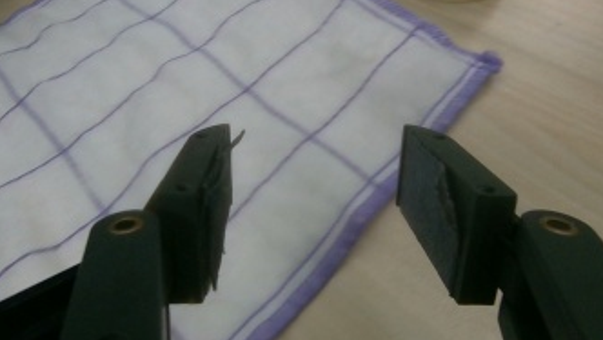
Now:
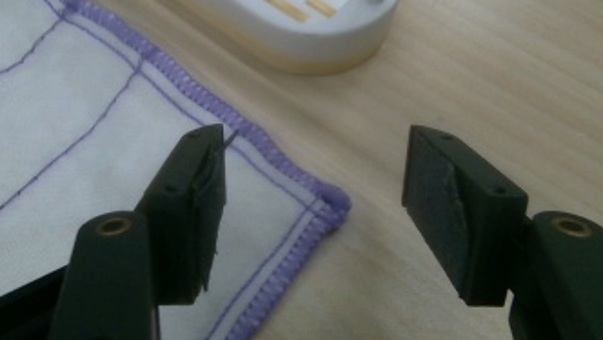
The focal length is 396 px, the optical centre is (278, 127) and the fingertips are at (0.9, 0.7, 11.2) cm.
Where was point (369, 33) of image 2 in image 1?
out of view
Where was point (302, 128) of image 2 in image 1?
[460, 30]
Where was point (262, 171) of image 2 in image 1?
[436, 48]
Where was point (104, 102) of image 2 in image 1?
[325, 14]
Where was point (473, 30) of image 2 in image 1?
out of view
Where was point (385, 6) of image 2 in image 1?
out of view
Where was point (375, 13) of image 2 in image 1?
out of view
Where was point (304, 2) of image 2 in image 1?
out of view
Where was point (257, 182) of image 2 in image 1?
[434, 53]
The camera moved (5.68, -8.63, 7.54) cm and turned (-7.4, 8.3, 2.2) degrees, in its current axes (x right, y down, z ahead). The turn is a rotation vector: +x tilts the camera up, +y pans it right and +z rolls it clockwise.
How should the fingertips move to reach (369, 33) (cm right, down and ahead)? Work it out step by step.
Same point in image 1: out of view, so can't triangulate
Depth ≈ 13.9 cm
Right of the camera = (x - centre x) * depth / focal length = (369 - 278) * 13.9 / 396 = 3.2 cm
Down from the camera = (y - centre y) * depth / focal length = (33 - 127) * 13.9 / 396 = -3.3 cm
From the fingertips = (right, down, depth) - fingertips = (3.2, -3.3, 13.9) - (0.9, 0.7, 11.2) = (2.3, -4.0, 2.7) cm
Between the fingers? no
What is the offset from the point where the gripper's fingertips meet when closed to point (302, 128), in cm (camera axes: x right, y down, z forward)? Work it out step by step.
Same point in image 1: (460, 30)
Lens distortion: small
With the camera's turn undone = (460, 30) rotated by (7.4, -8.3, -2.2) degrees = (396, -25)
Parallax in y = -25 - 128 = -153 px
Pixels from centre = -25 - 127 = -152 px
Depth = (focal length * move down - pixels from centre * move ahead) / parallax = (396 * (-8.63) - (-152) * 7.54) / (-153) = (-3417.48 - (-1146.08)) / (-153) = -2271.4 / (-153) = 14.8 cm
Right of the camera = (x - centre x) * depth / focal length = (302 - 278) * 14.8 / 396 = 0.9 cm
Down from the camera = (y - centre y) * depth / focal length = (128 - 127) * 14.8 / 396 = 0.0 cm
From the fingertips = (right, down, depth) - fingertips = (0.9, 0.0, 14.8) - (0.9, 0.7, 11.2) = (0.0, -0.7, 3.6) cm
Between the fingers? no
